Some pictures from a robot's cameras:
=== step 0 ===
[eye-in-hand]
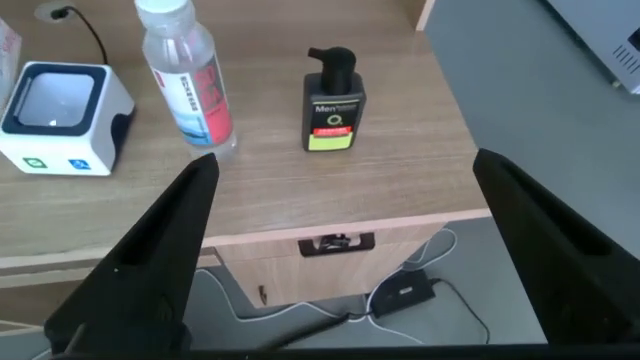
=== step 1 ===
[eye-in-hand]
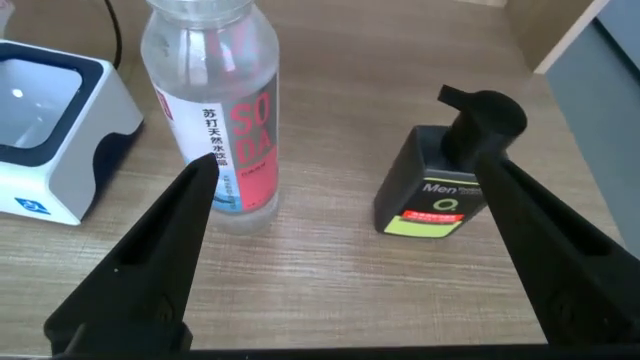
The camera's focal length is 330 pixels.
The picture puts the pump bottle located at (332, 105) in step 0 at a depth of 33.9 cm.
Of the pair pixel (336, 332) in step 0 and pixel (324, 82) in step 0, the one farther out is pixel (336, 332) in step 0.
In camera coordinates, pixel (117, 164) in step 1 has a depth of 27.0 cm.
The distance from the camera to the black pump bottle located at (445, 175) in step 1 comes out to 18.5 cm.
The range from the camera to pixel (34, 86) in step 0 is 35.3 cm.
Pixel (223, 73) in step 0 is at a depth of 45.8 cm.
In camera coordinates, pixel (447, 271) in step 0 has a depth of 109.9 cm.
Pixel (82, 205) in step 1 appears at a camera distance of 23.6 cm.
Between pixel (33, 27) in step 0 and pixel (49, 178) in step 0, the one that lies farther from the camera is pixel (33, 27) in step 0.
